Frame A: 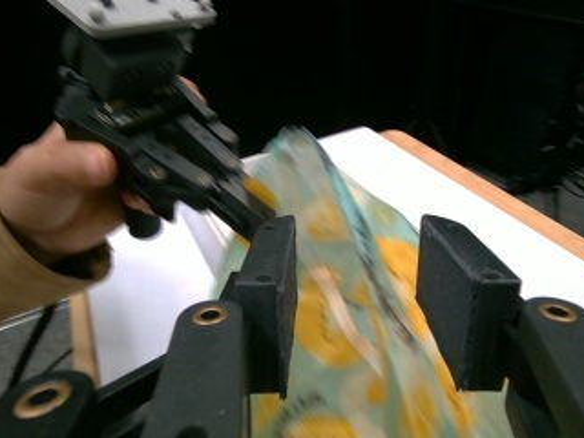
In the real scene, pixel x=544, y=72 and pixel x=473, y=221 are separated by 1252 mm, point to point.
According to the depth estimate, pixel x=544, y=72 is 1384 mm from the camera.
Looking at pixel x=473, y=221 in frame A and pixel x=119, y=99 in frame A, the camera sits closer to pixel x=119, y=99 in frame A.
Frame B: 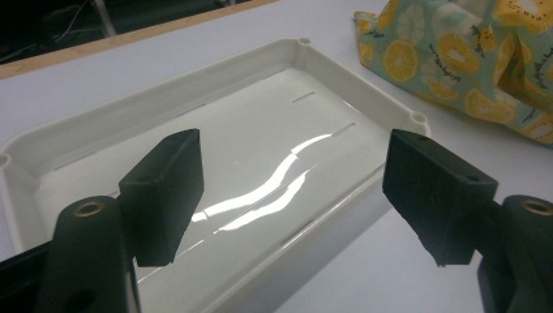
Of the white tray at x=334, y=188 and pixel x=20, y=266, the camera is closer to pixel x=20, y=266.
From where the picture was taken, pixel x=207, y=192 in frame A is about 204 mm away.
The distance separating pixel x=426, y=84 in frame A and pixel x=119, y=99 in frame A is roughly 1435 mm.
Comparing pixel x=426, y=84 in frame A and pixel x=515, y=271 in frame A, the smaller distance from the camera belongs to pixel x=515, y=271 in frame A.
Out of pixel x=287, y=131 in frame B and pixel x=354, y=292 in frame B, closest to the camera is pixel x=354, y=292 in frame B.
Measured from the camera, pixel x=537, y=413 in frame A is 61 mm away.
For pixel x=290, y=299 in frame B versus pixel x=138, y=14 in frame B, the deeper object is pixel x=138, y=14 in frame B.
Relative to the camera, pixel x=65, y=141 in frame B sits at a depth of 244 mm.
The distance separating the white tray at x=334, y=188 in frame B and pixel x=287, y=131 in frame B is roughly 80 mm.
